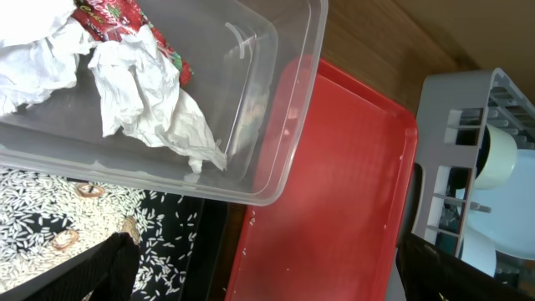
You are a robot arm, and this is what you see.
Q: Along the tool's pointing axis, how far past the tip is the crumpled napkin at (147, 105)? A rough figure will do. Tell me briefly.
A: Roughly 14 centimetres.
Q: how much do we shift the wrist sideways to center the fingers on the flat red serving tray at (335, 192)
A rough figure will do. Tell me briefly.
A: 10 centimetres right, more or less.
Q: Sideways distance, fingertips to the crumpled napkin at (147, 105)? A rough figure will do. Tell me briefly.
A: Best guess: 10 centimetres left.
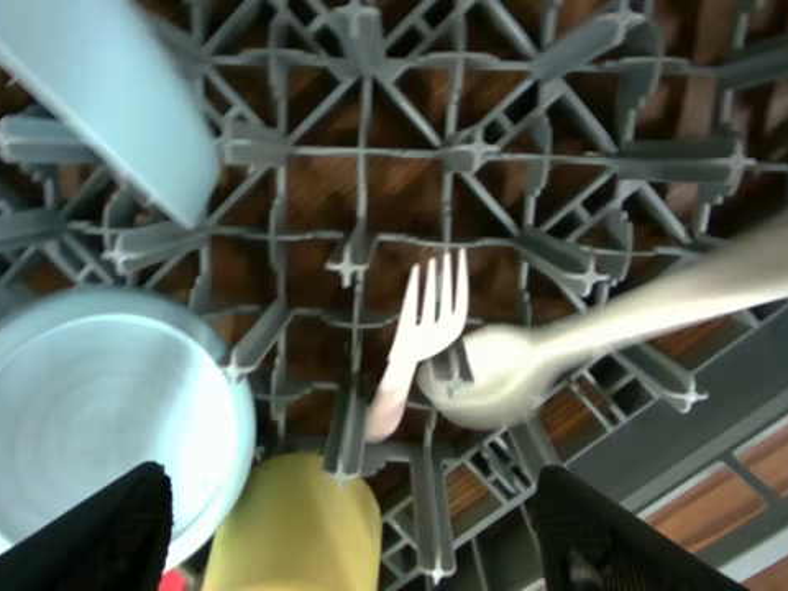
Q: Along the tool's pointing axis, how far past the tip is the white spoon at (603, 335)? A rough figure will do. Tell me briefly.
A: Roughly 13 centimetres.
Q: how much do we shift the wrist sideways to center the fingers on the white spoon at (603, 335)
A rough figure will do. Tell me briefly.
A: 11 centimetres right, more or less.
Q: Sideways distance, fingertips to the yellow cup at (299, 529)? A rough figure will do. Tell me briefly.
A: Best guess: 2 centimetres left.
